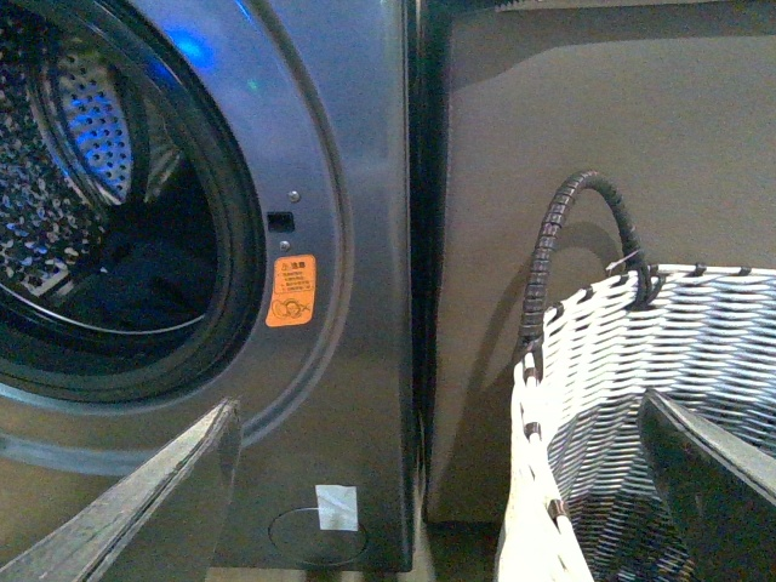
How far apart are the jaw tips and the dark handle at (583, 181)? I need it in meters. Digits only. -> 0.211
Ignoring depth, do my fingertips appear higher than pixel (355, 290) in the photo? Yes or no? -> no
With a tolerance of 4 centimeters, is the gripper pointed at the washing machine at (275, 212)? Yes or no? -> no
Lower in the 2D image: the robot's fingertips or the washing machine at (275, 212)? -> the robot's fingertips
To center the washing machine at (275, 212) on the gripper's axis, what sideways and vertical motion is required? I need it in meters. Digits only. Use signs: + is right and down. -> (-0.085, 0.044)
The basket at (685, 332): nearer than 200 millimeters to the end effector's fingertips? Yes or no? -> no
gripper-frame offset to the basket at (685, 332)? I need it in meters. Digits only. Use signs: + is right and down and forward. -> (0.213, 0.133, 0.221)
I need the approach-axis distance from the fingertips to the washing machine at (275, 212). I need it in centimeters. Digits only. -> 23.5
